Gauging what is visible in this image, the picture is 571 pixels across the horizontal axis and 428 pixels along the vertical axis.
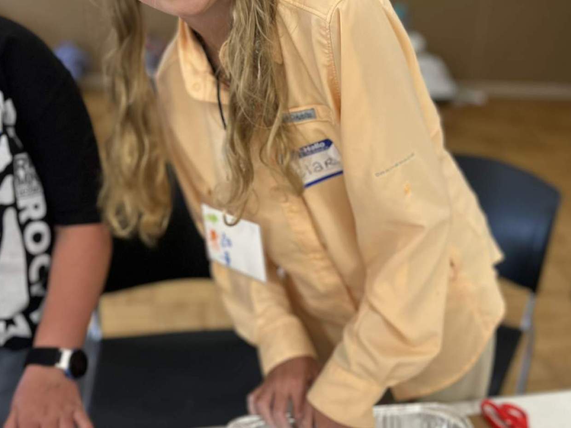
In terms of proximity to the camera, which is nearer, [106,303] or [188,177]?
[188,177]

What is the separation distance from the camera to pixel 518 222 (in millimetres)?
1409

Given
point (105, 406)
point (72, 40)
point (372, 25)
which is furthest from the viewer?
point (72, 40)

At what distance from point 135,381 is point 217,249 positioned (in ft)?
1.51

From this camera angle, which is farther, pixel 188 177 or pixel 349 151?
pixel 188 177

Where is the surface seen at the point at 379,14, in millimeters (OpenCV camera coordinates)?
(99, -210, 673)

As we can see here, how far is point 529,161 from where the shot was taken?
3.51m

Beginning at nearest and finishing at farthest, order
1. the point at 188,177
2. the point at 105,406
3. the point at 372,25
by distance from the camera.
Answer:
the point at 372,25, the point at 188,177, the point at 105,406

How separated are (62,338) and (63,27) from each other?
3371 mm

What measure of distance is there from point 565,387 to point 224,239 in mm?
1463

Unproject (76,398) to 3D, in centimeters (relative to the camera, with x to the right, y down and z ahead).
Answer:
(-29, 26, 89)

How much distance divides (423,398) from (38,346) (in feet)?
2.02

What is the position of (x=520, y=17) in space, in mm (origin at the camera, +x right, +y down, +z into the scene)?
(1594, -1334, 4343)

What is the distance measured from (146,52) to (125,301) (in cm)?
155

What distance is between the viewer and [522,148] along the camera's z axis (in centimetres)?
368

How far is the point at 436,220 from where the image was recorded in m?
0.77

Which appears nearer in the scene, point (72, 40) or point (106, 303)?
point (106, 303)

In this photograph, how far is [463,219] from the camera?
0.93 meters

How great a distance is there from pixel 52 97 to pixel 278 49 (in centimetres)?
33

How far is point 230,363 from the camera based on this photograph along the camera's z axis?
4.51 feet

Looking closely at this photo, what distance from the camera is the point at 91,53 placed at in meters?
4.01

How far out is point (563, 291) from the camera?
2.43 metres

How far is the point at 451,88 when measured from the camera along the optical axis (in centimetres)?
391
